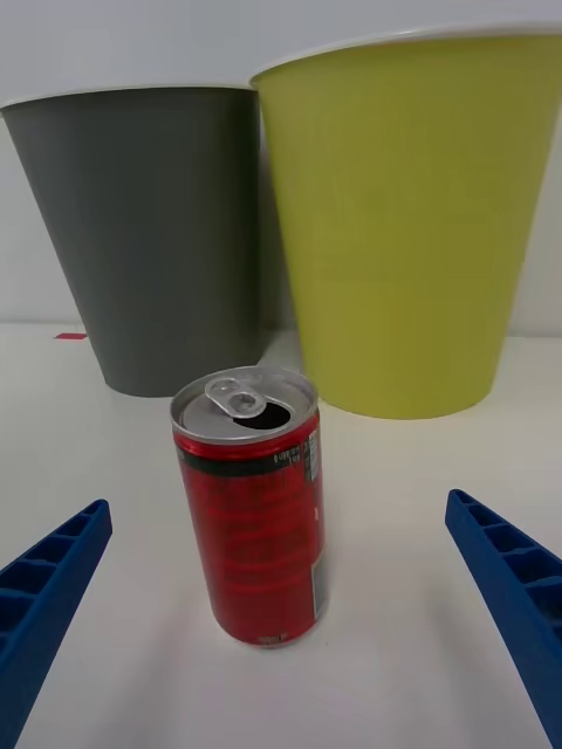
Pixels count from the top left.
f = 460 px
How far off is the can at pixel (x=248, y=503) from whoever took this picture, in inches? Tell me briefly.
The distance from the camera to the can at pixel (x=248, y=503) is 5.8 in.
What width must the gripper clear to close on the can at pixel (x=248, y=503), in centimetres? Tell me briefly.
The width of the can at pixel (x=248, y=503) is 4.7 cm.
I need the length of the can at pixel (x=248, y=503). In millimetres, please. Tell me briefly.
A ruler laid along the can at pixel (x=248, y=503) would read about 111 mm.
